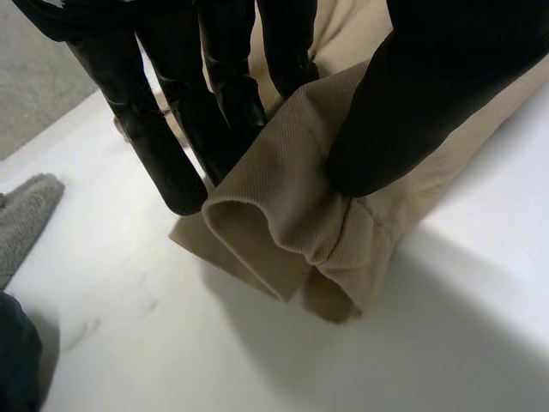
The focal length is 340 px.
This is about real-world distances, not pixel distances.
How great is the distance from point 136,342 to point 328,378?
0.099 meters

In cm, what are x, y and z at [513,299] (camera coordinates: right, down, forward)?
(8.1, 3.1, 11.4)

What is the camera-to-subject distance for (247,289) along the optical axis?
16.3 cm

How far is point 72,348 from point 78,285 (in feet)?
0.158

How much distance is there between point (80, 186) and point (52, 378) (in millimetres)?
204

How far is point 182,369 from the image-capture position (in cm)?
15.0

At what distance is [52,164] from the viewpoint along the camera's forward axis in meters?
0.423

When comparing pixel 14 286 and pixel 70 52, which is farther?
pixel 70 52

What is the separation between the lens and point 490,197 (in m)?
0.139

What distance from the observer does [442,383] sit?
0.110 m

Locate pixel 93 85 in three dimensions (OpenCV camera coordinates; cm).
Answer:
(-33.9, -23.0, 62.1)

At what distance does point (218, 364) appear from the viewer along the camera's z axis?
0.145 meters

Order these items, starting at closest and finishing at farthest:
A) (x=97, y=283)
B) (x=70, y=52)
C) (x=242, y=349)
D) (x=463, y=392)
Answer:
(x=463, y=392)
(x=242, y=349)
(x=97, y=283)
(x=70, y=52)

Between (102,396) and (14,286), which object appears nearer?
(102,396)

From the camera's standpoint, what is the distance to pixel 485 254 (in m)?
0.126

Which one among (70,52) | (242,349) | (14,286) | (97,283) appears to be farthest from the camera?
(70,52)

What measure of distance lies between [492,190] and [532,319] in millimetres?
55

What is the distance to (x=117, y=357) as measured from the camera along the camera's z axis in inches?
6.57

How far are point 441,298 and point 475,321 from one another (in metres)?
0.013

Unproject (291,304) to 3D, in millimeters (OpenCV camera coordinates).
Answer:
(7, 42, 148)

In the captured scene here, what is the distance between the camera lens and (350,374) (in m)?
0.122

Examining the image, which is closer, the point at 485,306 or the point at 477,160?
the point at 485,306

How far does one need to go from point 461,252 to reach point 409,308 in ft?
0.099
